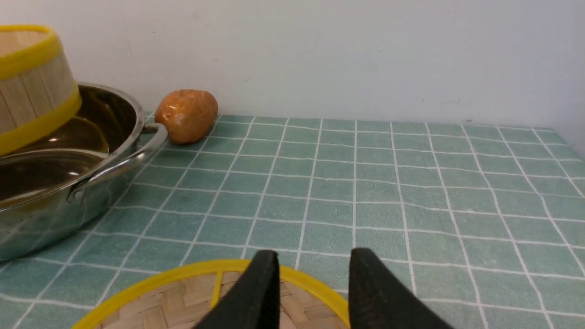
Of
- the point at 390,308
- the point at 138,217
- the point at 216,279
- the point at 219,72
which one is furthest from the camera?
the point at 219,72

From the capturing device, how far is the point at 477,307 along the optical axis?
29.5cm

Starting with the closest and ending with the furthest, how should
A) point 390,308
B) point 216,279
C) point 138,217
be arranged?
point 390,308
point 216,279
point 138,217

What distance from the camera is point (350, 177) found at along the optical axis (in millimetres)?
439

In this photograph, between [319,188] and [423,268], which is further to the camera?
[319,188]

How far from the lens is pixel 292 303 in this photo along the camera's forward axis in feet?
0.961

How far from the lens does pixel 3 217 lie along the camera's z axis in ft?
0.896

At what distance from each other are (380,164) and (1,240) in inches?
13.65

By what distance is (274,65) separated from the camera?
0.521 meters

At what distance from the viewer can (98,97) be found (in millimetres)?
435

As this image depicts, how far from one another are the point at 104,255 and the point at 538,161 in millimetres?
438

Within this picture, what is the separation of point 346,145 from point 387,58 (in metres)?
0.114

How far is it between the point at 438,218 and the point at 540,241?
0.272 feet

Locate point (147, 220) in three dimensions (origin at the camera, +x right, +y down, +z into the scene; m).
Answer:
(-0.141, 0.045, 0.382)

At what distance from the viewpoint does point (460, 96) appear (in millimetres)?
509

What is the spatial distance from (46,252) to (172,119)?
19.1 cm

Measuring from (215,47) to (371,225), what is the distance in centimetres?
30.2

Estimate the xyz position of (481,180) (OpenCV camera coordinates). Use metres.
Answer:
(0.184, 0.009, 0.424)

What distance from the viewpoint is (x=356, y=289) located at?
0.345ft

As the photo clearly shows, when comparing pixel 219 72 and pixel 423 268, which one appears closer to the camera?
pixel 423 268

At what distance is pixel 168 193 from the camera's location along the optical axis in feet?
1.371

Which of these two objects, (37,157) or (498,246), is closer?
(498,246)

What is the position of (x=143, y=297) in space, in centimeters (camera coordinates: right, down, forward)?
(-11.0, 8.8, 29.2)
